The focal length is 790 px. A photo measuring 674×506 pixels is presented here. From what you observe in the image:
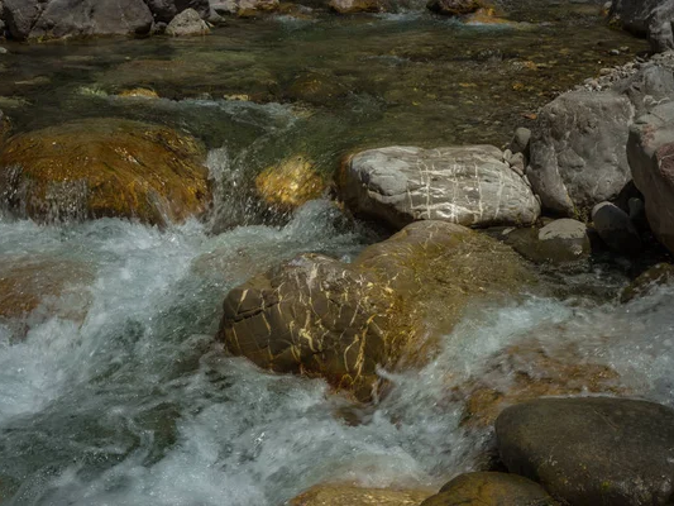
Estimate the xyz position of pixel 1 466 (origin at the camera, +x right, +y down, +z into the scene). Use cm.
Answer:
(-239, 152, 563)

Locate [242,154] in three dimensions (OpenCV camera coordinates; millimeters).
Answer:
(-1166, -1205, 9744)

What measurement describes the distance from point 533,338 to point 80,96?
802 cm

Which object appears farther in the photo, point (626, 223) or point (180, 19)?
point (180, 19)

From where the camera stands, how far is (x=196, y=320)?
7269mm

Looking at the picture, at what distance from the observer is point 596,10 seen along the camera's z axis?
18.6m

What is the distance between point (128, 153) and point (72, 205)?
0.93m

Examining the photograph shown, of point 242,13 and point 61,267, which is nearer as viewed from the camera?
point 61,267

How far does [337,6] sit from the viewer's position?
19098 millimetres

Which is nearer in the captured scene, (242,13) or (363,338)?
(363,338)

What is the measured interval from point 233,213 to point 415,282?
3108 millimetres

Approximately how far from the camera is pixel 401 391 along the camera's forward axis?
20.1 feet

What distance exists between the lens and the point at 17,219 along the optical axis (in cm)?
889

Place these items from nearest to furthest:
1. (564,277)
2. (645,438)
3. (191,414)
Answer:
(645,438) → (191,414) → (564,277)

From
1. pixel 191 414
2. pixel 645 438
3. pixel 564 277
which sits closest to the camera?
pixel 645 438

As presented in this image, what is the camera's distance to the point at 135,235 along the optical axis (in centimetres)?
858

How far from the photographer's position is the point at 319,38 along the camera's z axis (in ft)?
52.5

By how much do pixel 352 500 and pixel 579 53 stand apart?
11.3 m

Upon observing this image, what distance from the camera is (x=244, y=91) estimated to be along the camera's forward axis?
11842mm

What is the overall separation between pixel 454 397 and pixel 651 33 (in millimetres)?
10610

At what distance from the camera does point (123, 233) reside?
8573 mm

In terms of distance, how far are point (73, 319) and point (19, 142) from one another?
122 inches

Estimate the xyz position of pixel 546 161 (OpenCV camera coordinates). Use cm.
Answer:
(222, -97, 845)
